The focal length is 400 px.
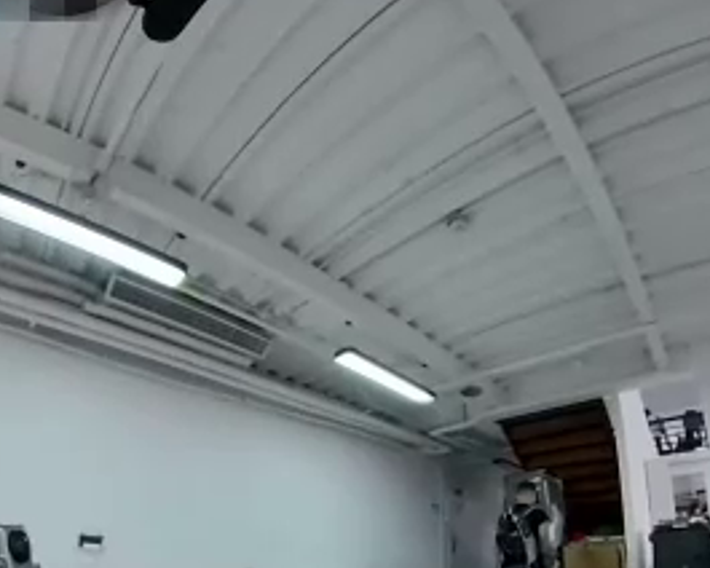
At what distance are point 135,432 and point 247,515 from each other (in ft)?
3.871

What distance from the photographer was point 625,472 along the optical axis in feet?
9.568

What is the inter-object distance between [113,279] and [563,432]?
445.4 centimetres

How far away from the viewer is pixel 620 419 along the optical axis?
3.268 meters

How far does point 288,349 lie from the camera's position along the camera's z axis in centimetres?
353.1

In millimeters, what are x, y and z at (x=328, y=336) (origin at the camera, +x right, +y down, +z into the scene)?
(-222, 417, 3357)

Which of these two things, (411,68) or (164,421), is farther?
(164,421)

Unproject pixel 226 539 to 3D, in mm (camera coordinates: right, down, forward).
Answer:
(-1118, 2000, 2797)

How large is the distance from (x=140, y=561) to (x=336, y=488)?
6.749ft

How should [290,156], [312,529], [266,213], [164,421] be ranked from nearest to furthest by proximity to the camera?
[290,156], [266,213], [164,421], [312,529]

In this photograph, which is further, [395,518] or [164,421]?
[395,518]

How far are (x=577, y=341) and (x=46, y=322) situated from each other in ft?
12.617

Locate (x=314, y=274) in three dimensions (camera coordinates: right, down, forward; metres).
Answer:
(-0.250, -0.062, 2.637)

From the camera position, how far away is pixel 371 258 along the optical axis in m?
2.593

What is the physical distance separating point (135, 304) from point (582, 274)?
2909 mm

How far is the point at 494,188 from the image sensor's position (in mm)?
2097

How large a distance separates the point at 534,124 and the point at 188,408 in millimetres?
3106

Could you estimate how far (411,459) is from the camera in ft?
15.500

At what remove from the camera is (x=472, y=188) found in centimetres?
211.0

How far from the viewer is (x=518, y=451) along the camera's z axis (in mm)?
4270

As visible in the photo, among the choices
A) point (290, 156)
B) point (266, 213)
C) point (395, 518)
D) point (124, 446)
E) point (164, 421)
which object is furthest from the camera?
point (395, 518)

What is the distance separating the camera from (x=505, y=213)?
2214 mm

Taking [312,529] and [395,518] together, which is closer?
[312,529]
